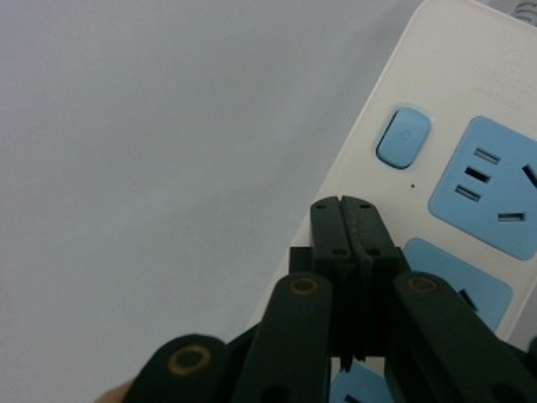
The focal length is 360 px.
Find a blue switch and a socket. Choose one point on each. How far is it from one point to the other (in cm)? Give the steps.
Blue switch: pixel (403, 136), depth ≈ 11.2 cm
Socket: pixel (502, 187), depth ≈ 10.9 cm
Difference in the image plane ≈ 3.3 cm
Depth difference = 11.2 - 10.9 = 0.3 cm
Distance = √(difference in the image plane² + depth difference²) = √(3.3² + 0.3²) = 3.3 cm
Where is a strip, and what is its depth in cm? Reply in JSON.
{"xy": [494, 86], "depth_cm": 11.1}
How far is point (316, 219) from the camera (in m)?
0.088
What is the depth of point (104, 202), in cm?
15.3
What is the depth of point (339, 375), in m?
0.102
